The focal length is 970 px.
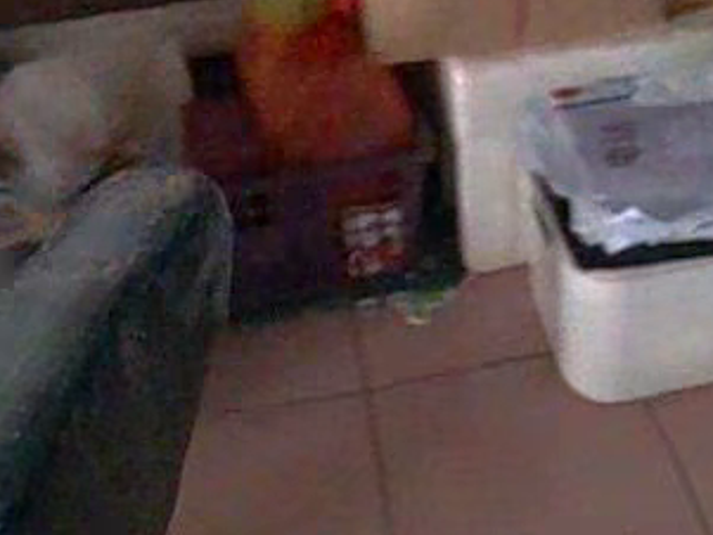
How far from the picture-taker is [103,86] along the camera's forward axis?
0.97 meters

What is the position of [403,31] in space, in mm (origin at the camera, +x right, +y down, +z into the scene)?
(45, -227, 901)

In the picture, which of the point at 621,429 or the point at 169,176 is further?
the point at 621,429

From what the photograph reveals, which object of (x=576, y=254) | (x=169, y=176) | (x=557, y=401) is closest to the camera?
(x=169, y=176)

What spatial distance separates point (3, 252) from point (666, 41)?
66.7cm

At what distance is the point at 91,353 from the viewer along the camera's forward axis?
0.231 ft

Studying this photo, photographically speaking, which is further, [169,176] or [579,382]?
[579,382]

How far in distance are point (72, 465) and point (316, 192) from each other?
92.9 cm

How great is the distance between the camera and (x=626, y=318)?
85.4 centimetres

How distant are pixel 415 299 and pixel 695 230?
377 millimetres

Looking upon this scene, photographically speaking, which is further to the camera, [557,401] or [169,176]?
[557,401]

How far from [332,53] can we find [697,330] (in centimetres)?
44.2

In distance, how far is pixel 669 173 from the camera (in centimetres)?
81.0

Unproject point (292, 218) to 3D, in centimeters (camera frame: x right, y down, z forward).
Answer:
(-6.5, -5.3, 101.1)

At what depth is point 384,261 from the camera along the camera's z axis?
1078 millimetres

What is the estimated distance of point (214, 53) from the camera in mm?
1097

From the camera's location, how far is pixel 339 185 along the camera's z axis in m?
0.99

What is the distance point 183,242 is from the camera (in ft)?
0.28

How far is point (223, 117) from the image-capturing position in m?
0.98

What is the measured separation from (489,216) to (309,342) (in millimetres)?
239

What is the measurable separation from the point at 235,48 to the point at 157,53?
13.3 centimetres

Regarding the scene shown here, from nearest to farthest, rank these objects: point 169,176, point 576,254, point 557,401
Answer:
1. point 169,176
2. point 576,254
3. point 557,401

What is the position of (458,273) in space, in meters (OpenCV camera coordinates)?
(0.117, 0.005, 1.092)
